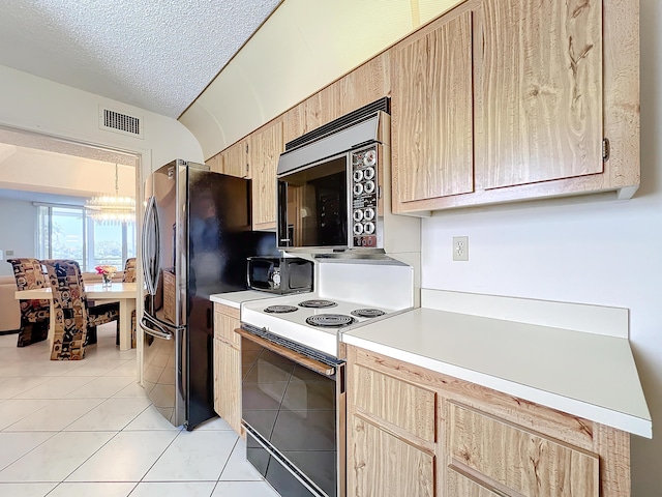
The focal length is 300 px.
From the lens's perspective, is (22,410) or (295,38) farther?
(22,410)

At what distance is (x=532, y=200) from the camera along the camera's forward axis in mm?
1201

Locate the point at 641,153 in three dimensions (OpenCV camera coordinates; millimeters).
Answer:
(1034, -315, 987)

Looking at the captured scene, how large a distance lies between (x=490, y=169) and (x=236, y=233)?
1743 millimetres

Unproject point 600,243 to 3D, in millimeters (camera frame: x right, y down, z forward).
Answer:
(965, -17, 1063)

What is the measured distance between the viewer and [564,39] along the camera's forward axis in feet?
2.91

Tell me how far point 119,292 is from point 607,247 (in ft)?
14.1

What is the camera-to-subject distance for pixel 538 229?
1196 millimetres

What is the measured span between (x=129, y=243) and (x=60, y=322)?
510 cm

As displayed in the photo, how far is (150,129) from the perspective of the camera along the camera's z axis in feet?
9.18

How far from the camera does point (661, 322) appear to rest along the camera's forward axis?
3.16 ft

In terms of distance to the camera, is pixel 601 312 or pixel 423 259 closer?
pixel 601 312

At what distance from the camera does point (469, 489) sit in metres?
0.83

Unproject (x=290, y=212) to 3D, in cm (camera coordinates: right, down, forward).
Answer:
(-24, -21, 173)

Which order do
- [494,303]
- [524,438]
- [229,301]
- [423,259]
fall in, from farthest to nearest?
[229,301]
[423,259]
[494,303]
[524,438]

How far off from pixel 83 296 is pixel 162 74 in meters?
2.82

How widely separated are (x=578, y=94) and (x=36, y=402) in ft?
12.5

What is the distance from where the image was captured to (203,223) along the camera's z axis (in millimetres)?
2023

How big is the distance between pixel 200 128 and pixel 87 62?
3.14 feet

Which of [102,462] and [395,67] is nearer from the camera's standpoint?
[395,67]

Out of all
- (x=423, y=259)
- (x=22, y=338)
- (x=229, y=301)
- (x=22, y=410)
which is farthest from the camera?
(x=22, y=338)

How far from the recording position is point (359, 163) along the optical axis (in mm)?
1339

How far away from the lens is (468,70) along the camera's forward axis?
1089 mm
